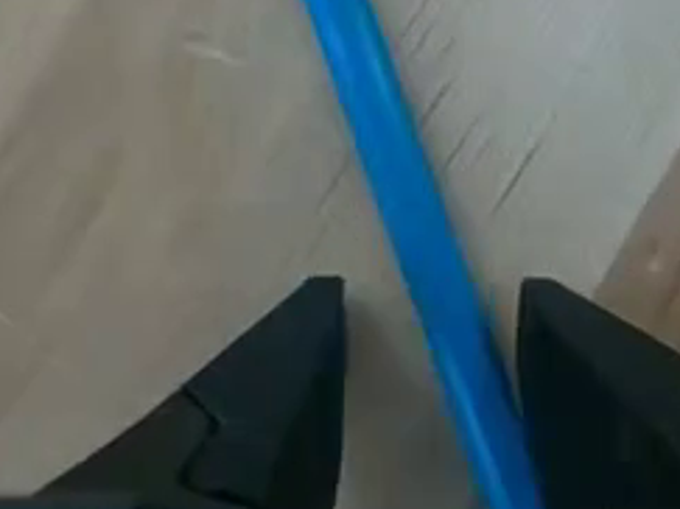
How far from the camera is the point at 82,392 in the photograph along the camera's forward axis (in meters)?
0.112

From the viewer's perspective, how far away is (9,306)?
111 mm

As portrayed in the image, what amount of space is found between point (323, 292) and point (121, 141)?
0.032 m

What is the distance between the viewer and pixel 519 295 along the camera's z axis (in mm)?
113

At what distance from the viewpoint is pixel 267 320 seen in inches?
3.60

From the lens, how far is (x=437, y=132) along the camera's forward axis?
11.2cm

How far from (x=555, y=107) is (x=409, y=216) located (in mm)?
24

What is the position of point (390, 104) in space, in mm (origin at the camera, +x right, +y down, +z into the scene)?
(6, -18, 106)

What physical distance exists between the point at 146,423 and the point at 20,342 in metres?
0.048

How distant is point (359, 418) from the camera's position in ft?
0.373

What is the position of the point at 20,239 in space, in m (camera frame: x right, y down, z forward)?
(-0.039, -0.002, 0.111)

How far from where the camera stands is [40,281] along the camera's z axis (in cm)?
11.1

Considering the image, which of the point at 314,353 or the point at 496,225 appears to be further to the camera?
the point at 496,225

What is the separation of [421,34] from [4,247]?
0.057m

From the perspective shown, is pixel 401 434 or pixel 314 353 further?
pixel 401 434

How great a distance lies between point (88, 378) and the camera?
4.41 inches

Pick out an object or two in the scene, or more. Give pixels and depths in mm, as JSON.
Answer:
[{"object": "blue pencil", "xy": [370, 135], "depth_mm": 106}]
